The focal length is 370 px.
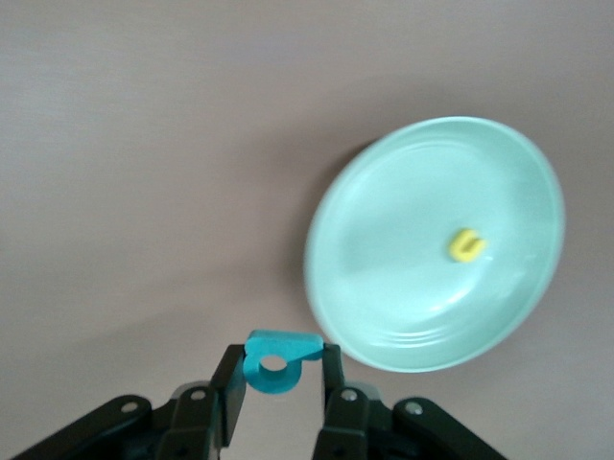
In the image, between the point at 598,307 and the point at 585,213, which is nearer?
the point at 585,213

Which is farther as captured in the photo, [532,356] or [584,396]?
[584,396]

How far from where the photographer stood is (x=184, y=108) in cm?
23.1

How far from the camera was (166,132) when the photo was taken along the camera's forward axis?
0.233 meters

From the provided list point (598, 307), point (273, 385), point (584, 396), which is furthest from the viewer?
point (584, 396)

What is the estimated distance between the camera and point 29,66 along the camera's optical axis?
0.687 ft

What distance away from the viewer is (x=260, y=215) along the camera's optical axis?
10.28 inches

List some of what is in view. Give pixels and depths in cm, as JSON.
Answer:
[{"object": "green plate", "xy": [432, 240], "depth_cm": 28.9}]

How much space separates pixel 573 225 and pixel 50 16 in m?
0.403

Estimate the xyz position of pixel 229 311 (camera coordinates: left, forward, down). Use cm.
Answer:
(6.0, 27.9, 6.1)

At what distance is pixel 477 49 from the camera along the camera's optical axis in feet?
0.834

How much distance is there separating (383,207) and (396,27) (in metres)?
0.120

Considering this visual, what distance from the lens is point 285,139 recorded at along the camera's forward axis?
249 millimetres

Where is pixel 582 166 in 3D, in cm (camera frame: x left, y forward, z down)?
(-22.2, 29.9, -5.3)

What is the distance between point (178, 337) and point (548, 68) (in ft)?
1.107

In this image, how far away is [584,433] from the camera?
1.324 feet

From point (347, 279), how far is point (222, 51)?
7.00 inches

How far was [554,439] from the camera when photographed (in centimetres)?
39.7
